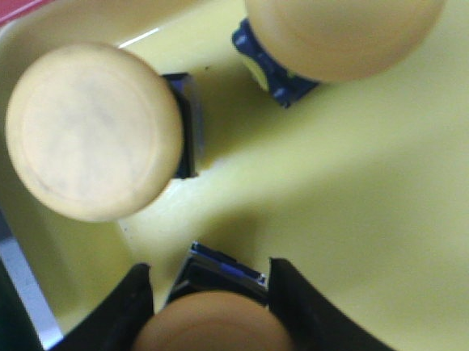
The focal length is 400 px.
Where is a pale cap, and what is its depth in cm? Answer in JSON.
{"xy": [94, 129], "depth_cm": 8.4}
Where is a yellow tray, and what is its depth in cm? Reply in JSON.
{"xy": [371, 209], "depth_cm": 15.8}
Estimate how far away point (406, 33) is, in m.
0.07
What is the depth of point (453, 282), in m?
0.16
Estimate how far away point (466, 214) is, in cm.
15.5
